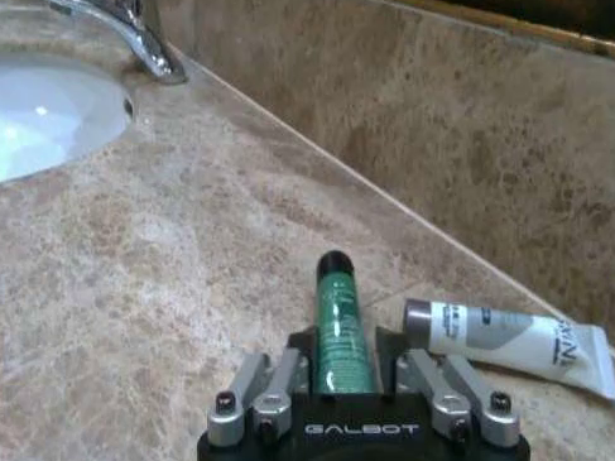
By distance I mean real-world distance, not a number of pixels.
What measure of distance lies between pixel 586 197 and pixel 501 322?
3.23 inches

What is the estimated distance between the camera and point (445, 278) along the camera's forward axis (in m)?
0.289

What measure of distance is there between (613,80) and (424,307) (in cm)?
14.2

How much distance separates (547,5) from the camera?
23.9cm

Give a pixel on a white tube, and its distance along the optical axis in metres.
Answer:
(508, 339), 0.221 metres

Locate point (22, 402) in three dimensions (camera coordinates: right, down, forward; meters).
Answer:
(-0.134, 0.060, 0.201)

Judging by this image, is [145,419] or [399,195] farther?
[399,195]

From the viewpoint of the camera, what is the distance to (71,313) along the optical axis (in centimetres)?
24.4

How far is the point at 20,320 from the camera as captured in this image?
23.9cm

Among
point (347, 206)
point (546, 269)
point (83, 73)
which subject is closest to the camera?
point (546, 269)

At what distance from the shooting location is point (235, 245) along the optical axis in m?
0.304

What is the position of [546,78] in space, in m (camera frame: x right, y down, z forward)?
(0.149, -0.071, 0.247)

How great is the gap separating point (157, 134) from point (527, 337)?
1.240 feet

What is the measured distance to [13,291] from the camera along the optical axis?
25.6cm

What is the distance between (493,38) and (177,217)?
252mm

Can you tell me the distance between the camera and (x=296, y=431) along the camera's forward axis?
128 millimetres

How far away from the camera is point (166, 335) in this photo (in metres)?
0.237

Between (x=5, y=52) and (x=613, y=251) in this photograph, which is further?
(x=5, y=52)
